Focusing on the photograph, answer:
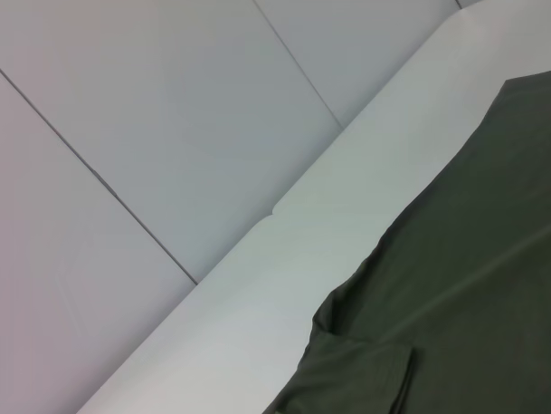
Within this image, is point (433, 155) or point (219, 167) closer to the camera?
point (433, 155)

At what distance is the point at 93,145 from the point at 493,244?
0.559 metres

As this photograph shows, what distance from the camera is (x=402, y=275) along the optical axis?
0.496 meters

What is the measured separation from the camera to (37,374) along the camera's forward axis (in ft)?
2.452

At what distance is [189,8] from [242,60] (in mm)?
113

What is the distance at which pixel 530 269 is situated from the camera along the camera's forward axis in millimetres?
398

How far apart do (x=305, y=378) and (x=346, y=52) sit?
71.1cm

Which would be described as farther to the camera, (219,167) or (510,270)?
(219,167)

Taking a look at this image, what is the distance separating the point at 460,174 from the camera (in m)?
0.575

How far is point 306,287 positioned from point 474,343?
250 mm

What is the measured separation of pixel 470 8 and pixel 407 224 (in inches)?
27.83

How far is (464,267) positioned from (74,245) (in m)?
0.540

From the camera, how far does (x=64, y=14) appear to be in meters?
0.757

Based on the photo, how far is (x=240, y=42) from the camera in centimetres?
89.6

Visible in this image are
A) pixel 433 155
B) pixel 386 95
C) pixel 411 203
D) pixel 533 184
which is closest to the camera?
pixel 533 184

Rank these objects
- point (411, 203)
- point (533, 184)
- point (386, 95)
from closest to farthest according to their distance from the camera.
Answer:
point (533, 184) < point (411, 203) < point (386, 95)

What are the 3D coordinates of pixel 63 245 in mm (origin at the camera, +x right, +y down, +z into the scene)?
(-291, 52, 762)

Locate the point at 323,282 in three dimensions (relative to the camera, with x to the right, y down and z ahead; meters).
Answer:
(0.052, 0.081, 0.592)

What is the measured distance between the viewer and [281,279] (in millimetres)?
663

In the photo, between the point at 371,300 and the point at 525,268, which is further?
the point at 371,300

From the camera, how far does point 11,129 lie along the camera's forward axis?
727 millimetres

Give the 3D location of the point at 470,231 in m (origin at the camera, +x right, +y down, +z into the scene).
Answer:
(0.171, 0.022, 0.484)

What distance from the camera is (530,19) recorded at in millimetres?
817
